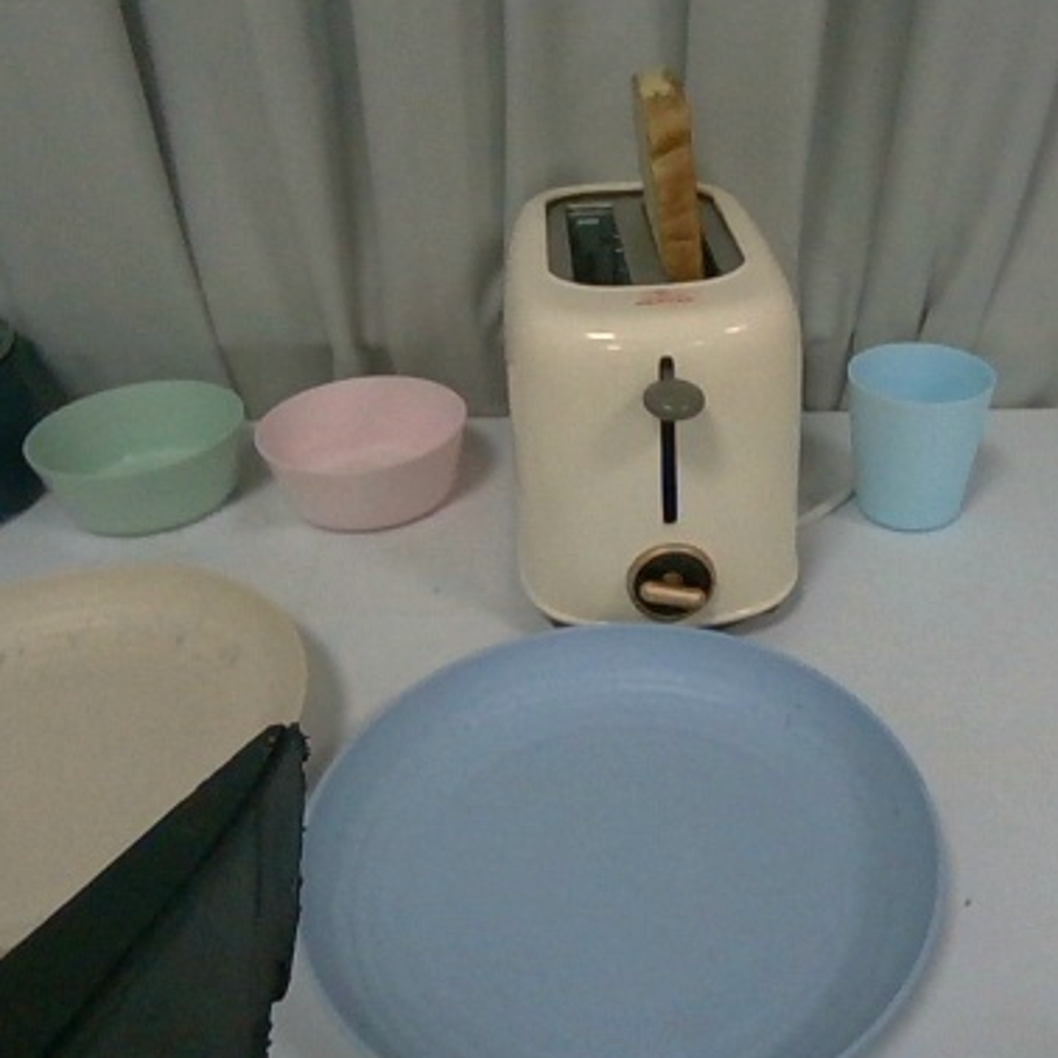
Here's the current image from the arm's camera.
> What's the actual width across the small green bowl at column 93, row 446, in cm?
~10 centimeters
> Looking at this photo, what's the depth of the small green bowl at column 93, row 446, in cm?
~66 centimeters
> how far away is the blue plate at column 619, row 871 from the small pink bowl at column 348, row 424
Measure in cm.
~36 centimeters
